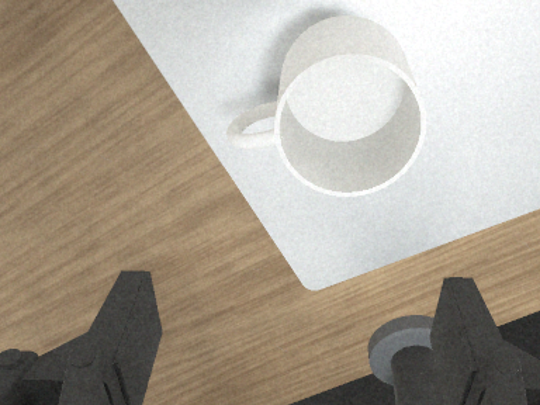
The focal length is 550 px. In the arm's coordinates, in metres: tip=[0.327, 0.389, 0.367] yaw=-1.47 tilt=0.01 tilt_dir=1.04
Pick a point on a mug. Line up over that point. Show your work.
Mug: at (342, 108)
Where the gripper would land: (307, 18)
Error right in the picture ~ 0.027 m
Error up in the picture ~ -0.060 m
Picture right, in the arm's axes = (cos(yaw), sin(yaw)) = (cos(-1.47), sin(-1.47)) = (0.101, -0.995)
Picture up, in the arm's axes = (-sin(yaw), cos(yaw)) = (0.995, 0.101)
Move = error right * picture right + error up * picture up = 0.027 * (0.101, -0.995) + (-0.060) * (0.995, 0.101) = (-0.057, -0.033) m
Goal = tip + move = (0.327, 0.389) + (-0.057, -0.033) = (0.270, 0.356) m
Distance to move = sqrt((-0.057)**2 + (-0.033)**2) = 0.066 m
Already lined up (within 0.02 m)? 0.066 >= 0.02, so no
